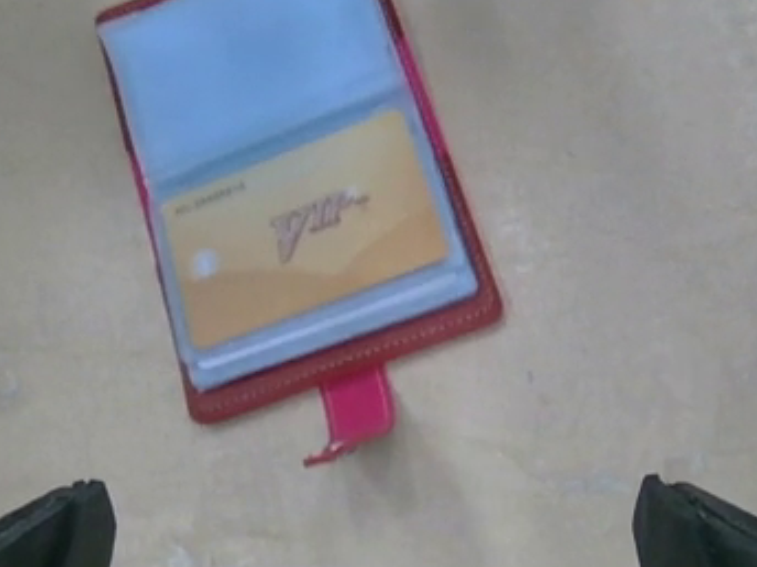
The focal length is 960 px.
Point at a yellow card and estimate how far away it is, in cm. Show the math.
Location: (309, 227)
Edges: (177, 275), (426, 180)
Span in the image = √((426 - 177)² + (275 - 180)²) = 267 px
Actual span ≈ 8.5 cm
Depth = focal length · actual span / span in the image = 960 · 8.5 / 267 = 30.6 cm
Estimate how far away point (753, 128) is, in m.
0.288
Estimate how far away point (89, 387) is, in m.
0.319
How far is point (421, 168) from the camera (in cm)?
29.8
